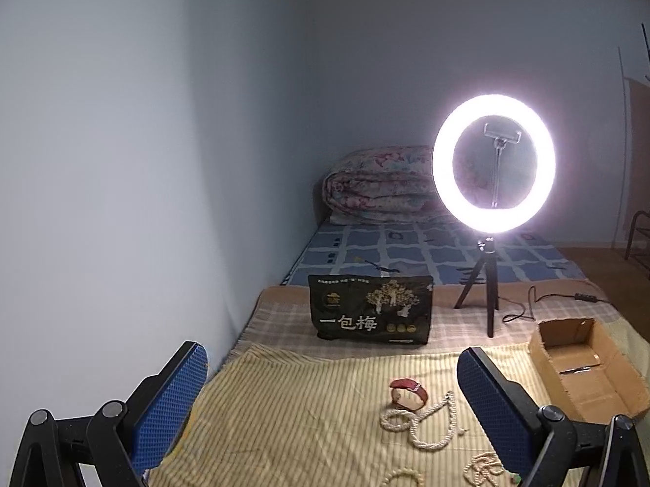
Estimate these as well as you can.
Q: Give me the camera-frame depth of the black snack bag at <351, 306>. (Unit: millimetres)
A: 582 millimetres or so.
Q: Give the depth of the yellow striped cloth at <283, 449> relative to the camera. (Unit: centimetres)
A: Around 37.5 centimetres.
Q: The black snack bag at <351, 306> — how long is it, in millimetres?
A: Looks like 237 millimetres.
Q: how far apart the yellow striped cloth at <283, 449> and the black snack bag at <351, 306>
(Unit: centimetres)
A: Estimated: 30.0 centimetres.
